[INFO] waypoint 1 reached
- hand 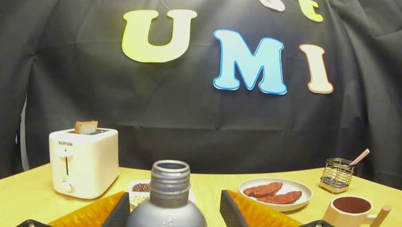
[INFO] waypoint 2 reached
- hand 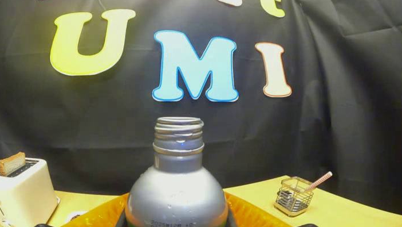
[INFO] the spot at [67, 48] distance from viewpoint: 471 mm.
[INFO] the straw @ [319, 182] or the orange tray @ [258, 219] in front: The orange tray.
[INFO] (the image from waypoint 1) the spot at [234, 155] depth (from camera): 666 mm.
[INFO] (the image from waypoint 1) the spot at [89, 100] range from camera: 607 mm.
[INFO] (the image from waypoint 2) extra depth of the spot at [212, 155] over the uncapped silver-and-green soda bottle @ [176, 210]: 568 mm.
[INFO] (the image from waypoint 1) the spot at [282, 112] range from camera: 713 mm.
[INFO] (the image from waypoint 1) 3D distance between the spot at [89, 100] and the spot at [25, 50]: 463 mm.
